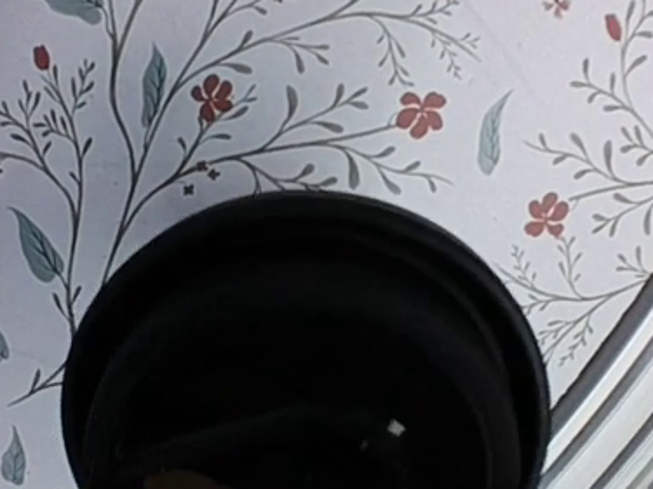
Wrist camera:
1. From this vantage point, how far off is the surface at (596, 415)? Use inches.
9.4 inches
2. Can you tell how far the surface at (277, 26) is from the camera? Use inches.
7.8 inches
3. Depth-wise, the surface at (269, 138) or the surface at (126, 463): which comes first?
the surface at (126, 463)
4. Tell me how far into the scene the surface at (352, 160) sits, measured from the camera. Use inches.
8.2 inches
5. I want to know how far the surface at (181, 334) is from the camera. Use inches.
3.6 inches
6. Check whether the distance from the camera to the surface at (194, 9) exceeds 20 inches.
nope
